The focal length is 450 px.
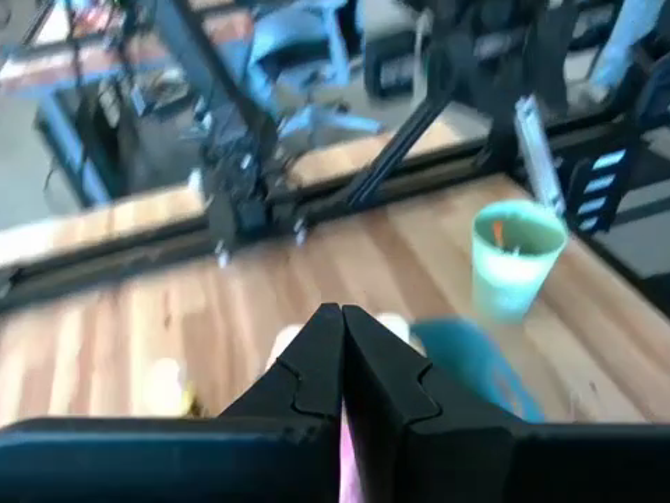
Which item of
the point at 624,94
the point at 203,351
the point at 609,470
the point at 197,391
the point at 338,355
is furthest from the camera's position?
the point at 624,94

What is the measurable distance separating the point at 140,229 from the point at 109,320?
150mm

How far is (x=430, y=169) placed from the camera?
67.2cm

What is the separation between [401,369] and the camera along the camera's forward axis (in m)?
0.073

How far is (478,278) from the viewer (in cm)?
46.5

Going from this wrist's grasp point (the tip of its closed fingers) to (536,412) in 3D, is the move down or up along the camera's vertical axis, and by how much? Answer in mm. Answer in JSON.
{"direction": "down", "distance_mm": 94}

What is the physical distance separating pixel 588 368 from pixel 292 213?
37.3 cm

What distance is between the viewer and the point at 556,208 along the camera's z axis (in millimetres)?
600

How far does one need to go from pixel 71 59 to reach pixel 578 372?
1425mm

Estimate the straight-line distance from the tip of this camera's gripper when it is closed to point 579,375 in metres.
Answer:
0.406

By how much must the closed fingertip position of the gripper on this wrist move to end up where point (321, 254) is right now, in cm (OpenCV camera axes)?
(-2.0, -1.5, 47.2)

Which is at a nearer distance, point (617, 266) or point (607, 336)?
point (607, 336)

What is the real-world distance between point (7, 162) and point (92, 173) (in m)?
1.602

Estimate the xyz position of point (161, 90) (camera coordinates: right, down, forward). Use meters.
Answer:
(-0.973, -0.902, 2.461)

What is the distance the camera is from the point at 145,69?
1.342 m

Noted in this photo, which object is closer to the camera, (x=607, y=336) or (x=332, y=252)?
(x=607, y=336)

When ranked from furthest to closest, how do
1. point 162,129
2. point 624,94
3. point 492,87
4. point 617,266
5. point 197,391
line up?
1. point 162,129
2. point 624,94
3. point 617,266
4. point 197,391
5. point 492,87

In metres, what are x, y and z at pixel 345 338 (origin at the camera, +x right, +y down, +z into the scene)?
(0.002, 0.017, 0.087)

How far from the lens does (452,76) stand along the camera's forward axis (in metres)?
0.334

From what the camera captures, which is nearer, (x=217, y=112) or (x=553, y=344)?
(x=553, y=344)

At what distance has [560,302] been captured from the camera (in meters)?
0.496

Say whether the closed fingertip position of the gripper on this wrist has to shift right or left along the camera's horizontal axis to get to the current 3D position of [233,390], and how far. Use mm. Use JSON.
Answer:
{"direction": "left", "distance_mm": 104}

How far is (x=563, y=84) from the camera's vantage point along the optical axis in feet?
1.017

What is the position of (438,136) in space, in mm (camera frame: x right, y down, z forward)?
(163, -183, 733)

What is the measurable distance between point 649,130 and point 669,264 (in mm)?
1186

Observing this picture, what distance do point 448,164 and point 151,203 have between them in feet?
1.494

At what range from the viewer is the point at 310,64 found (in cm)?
197.3
